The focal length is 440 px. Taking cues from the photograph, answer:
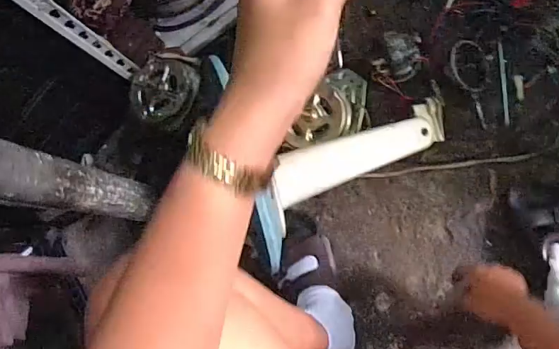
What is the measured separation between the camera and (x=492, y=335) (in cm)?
62.1

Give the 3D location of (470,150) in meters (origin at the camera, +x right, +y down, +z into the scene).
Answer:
(0.317, -0.048, 0.691)

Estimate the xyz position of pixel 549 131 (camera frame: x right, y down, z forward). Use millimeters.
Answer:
(444, -91, 639)

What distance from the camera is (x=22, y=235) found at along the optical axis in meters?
0.705

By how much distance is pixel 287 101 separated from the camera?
0.226 metres

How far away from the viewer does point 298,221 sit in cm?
71.6

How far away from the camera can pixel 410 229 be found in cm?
69.3

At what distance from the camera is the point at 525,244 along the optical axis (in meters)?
0.618

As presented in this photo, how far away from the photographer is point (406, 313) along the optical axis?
667 millimetres

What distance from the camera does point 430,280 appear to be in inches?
26.19

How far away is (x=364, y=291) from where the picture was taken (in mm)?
699
